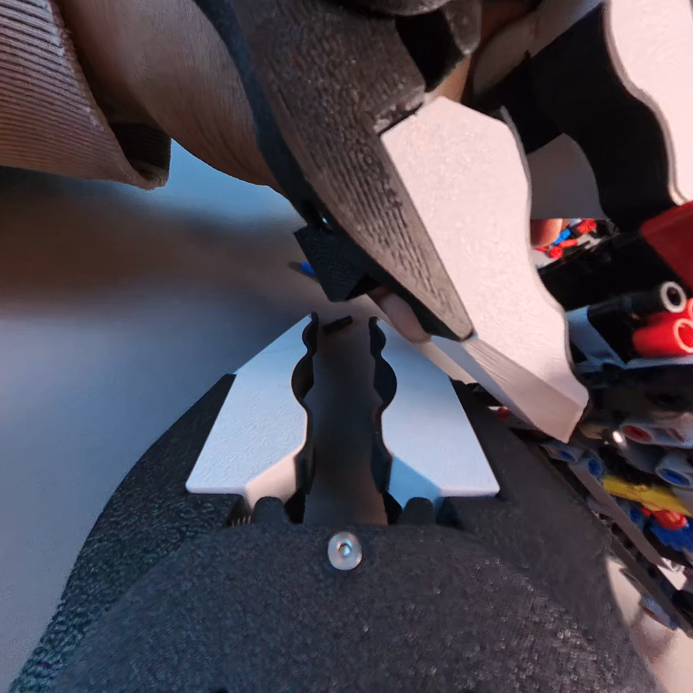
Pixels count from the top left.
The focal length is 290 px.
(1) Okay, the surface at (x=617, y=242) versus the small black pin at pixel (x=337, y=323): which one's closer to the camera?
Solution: The surface at (x=617, y=242).
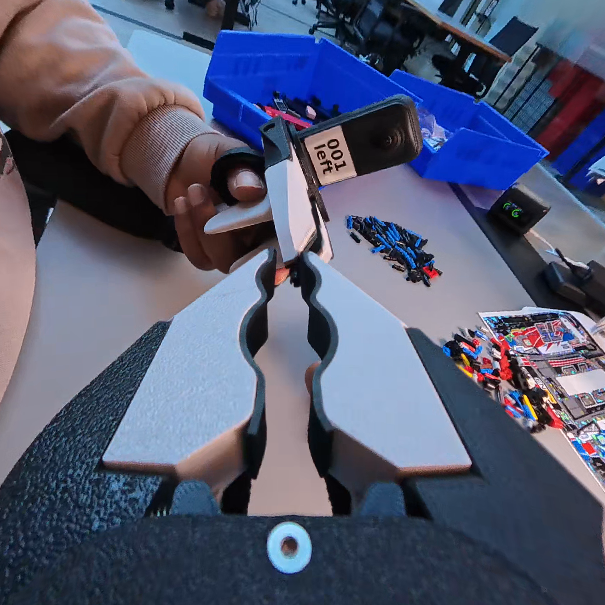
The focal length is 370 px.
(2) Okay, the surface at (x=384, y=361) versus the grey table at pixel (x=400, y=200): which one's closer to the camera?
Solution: The surface at (x=384, y=361).
